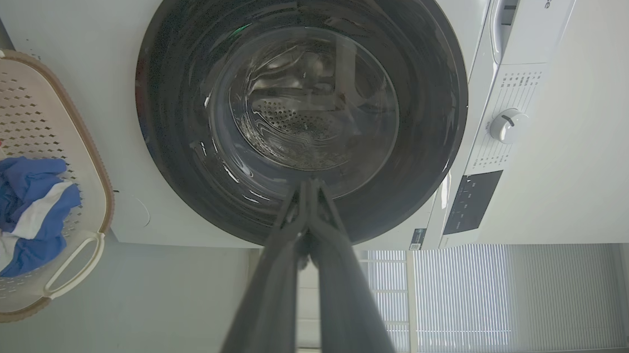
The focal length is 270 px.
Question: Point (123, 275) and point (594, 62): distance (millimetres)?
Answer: 1074

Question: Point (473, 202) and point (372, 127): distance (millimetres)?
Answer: 277

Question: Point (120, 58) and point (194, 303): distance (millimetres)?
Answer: 974

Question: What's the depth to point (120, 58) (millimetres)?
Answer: 399

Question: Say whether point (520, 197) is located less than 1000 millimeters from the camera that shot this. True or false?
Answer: True

